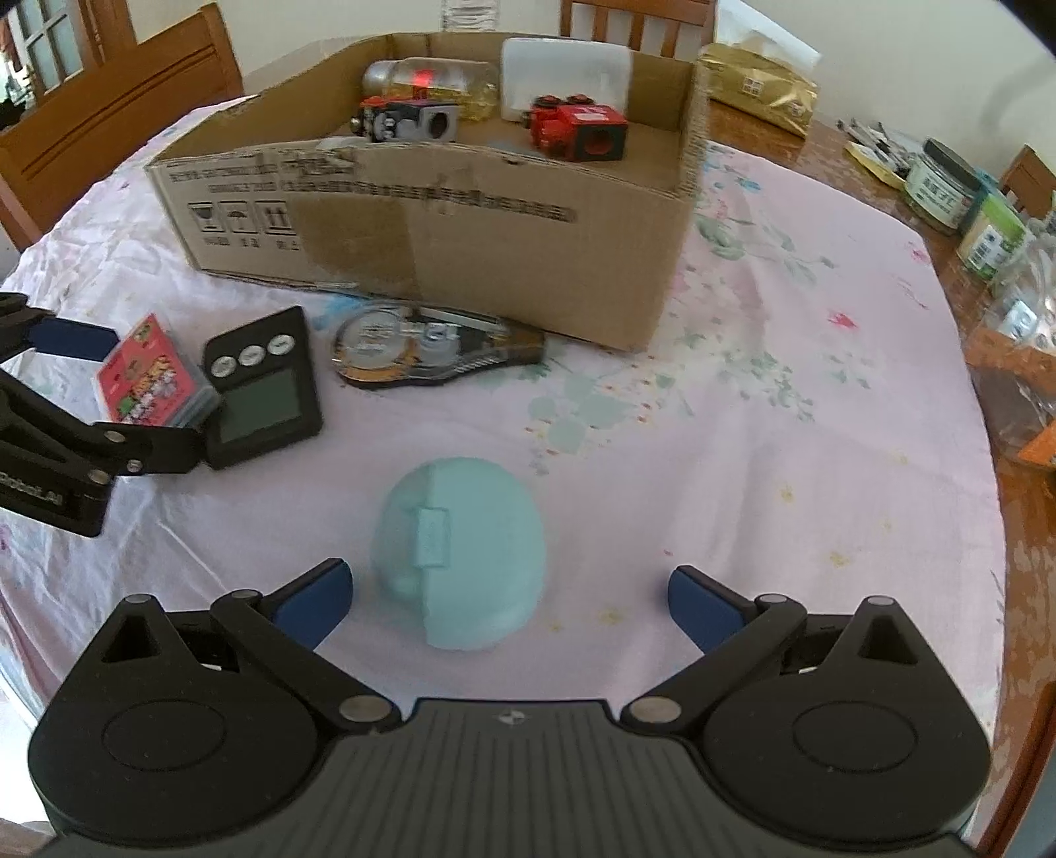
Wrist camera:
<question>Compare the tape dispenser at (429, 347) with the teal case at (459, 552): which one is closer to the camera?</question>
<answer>teal case</answer>
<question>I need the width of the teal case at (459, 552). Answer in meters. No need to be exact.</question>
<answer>0.05</answer>
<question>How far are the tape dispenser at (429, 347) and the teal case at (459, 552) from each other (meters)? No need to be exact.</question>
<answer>0.09</answer>
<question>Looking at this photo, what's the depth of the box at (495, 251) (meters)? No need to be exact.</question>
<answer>0.16</answer>
